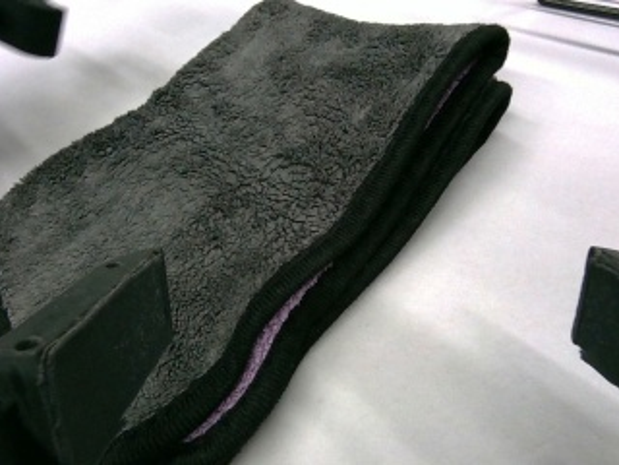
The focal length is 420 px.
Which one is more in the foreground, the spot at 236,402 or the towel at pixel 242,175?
the spot at 236,402
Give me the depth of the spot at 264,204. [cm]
approximately 14.8 cm
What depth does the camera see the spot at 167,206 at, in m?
approximately 0.159 m
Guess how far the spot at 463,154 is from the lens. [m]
approximately 0.149 m
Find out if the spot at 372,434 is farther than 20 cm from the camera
no
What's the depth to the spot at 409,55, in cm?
approximately 16.5 cm
